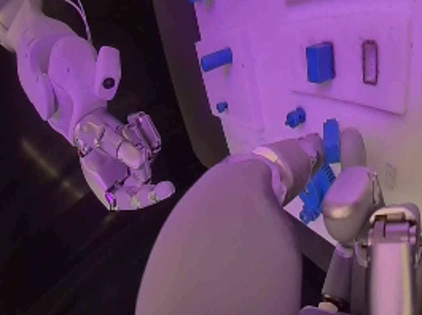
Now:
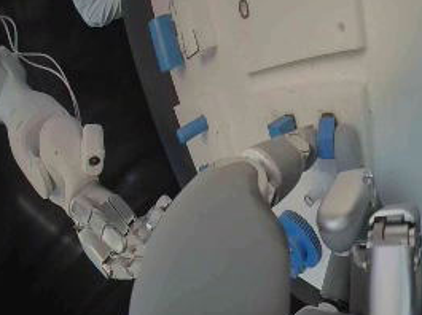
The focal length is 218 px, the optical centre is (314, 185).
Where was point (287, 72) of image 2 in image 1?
[330, 1]
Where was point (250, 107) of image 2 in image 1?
[284, 36]
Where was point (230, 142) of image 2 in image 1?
[254, 77]
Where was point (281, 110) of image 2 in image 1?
[318, 37]
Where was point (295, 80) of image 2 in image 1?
[337, 9]
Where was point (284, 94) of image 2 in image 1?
[324, 22]
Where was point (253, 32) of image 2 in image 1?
out of view
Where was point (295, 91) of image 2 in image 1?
[336, 19]
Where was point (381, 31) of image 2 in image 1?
out of view
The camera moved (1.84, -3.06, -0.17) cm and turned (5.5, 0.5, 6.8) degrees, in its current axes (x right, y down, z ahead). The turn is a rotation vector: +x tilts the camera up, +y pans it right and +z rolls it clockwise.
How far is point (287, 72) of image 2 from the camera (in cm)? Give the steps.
In image 1: (330, 1)
Lens distortion: too large to triangulate
Estimated depth ≈ 15.4 cm
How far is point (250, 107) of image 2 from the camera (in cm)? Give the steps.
In image 1: (284, 36)
Lens distortion: too large to triangulate
Estimated depth ≈ 19.6 cm
